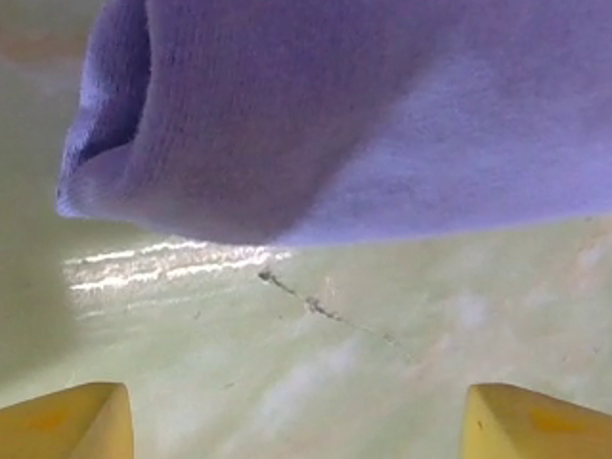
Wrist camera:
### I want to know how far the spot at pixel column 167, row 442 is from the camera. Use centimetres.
12.0 centimetres.

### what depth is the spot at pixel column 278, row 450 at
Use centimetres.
13.4 centimetres.

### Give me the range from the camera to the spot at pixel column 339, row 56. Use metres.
0.101 metres.

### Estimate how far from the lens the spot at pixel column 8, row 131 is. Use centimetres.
8.7 centimetres.

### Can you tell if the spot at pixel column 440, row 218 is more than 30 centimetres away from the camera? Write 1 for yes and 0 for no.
0

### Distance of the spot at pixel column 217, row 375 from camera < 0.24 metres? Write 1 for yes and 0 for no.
1

